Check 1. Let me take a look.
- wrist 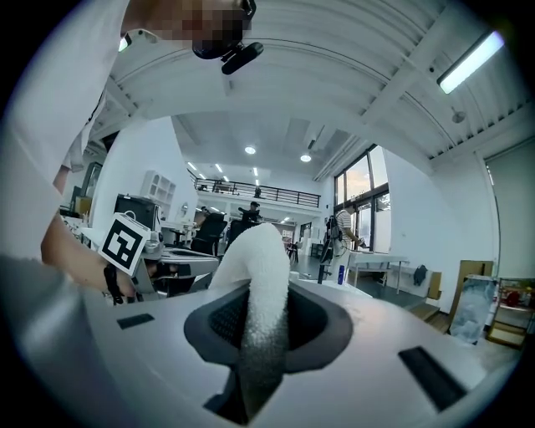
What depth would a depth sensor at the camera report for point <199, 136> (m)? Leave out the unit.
6.31
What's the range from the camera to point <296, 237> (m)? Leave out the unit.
8.52
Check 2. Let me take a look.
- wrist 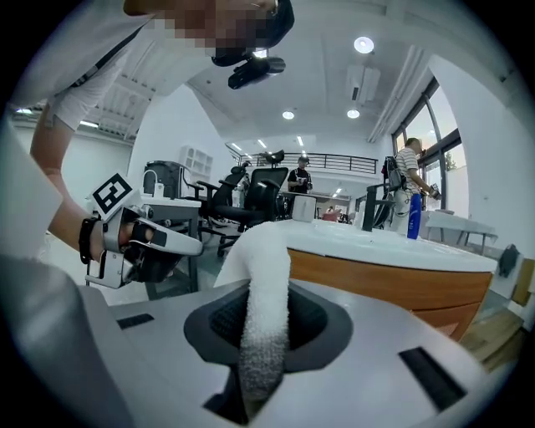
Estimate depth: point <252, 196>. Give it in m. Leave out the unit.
1.70
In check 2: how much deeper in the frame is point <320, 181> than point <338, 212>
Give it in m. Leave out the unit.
2.02
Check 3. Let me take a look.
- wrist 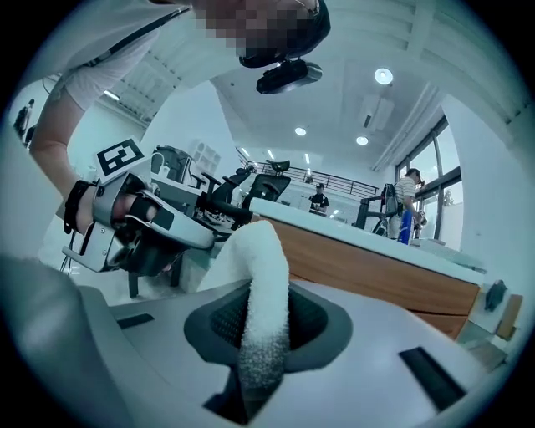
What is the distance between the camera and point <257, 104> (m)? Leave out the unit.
5.50
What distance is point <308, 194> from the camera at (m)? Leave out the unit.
6.91
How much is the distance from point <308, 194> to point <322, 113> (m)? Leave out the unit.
4.30
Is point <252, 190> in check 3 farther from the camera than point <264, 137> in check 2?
Nope
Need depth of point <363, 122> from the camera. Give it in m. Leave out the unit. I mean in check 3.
3.70
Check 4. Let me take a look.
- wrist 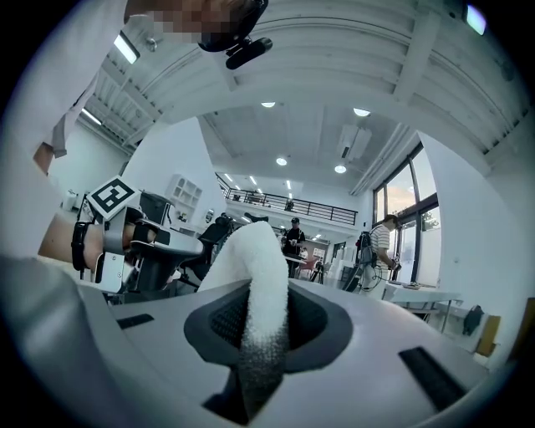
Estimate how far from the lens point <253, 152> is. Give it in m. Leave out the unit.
7.37
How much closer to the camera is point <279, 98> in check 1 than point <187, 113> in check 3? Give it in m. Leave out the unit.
1.16
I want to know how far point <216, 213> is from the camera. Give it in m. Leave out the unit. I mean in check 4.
5.56
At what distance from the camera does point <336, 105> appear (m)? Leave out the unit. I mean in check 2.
4.55
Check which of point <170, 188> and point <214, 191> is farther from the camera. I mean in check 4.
point <214, 191>
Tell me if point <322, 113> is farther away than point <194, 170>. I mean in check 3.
Yep
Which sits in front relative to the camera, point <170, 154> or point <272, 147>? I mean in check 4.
point <170, 154>
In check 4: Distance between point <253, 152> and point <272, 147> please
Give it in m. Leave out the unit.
1.38
